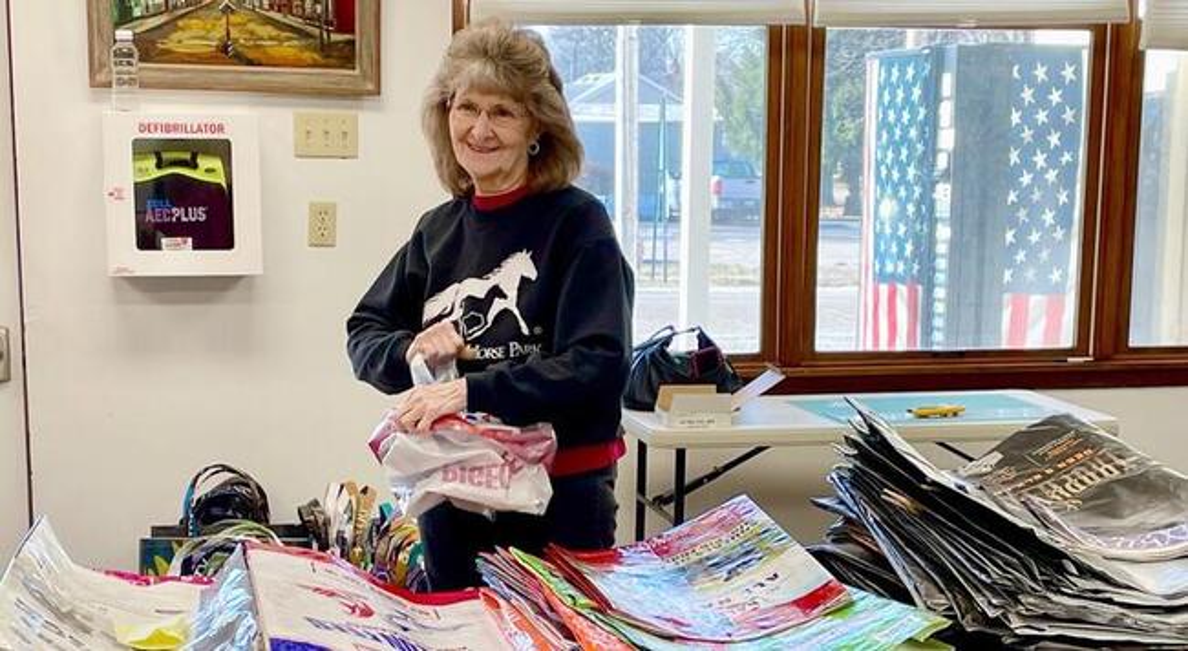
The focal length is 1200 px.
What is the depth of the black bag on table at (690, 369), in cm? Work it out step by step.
Endpoints: (623, 405), (741, 379)
Real size ≈ 28.7 cm
Size in pixels = √((741 − 623)² + (405 − 379)²) = 121 px
Depth = focal length × real size ÷ size in pixels = 1200 × 28.7 ÷ 121 = 284.6 cm
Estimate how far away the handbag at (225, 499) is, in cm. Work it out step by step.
Endpoints: (181, 504), (269, 504)
Real size ≈ 19.9 cm
Size in pixels = 269 − 181 = 88 px
Depth = focal length × real size ÷ size in pixels = 1200 × 19.9 ÷ 88 = 271.4 cm
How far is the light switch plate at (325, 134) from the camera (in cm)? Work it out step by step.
Endpoints: (293, 134), (358, 134)
Real size ≈ 15.9 cm
Size in pixels = 358 − 293 = 65 px
Depth = focal length × real size ÷ size in pixels = 1200 × 15.9 ÷ 65 = 293.5 cm
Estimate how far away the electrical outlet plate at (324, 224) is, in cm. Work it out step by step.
Endpoints: (322, 201), (322, 247)
Real size ≈ 11.4 cm
Size in pixels = 247 − 201 = 46 px
Depth = focal length × real size ÷ size in pixels = 1200 × 11.4 ÷ 46 = 297.4 cm
